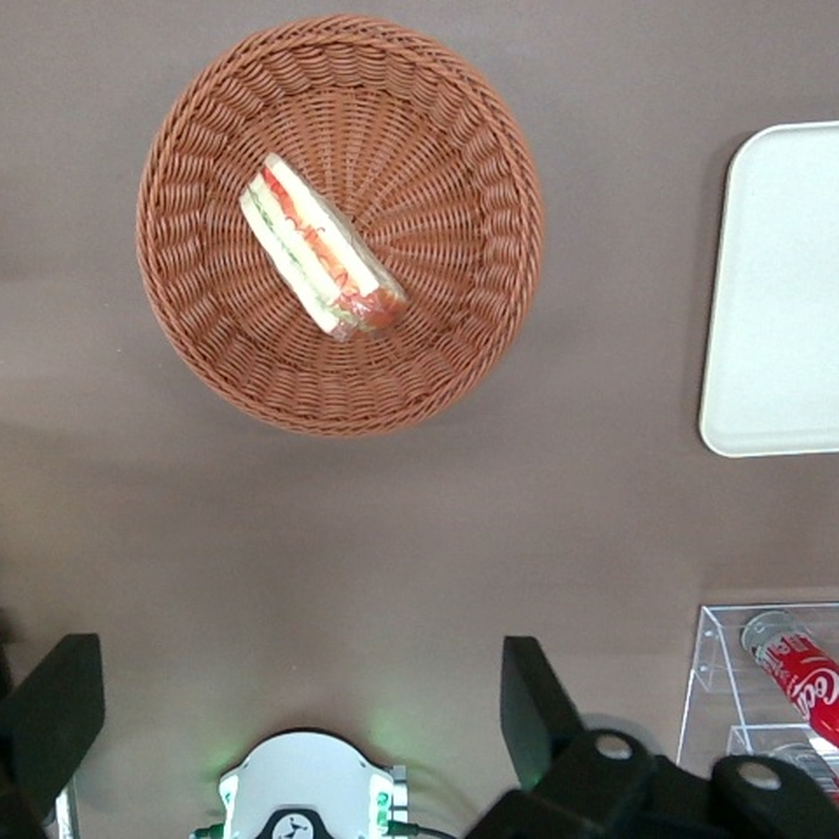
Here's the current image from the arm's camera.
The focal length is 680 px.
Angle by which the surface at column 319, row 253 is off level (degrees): 44 degrees
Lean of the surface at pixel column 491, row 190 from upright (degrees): 28 degrees
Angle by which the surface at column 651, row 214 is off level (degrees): 0 degrees
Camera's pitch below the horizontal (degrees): 70 degrees
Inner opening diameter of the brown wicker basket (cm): 27.1 centimetres
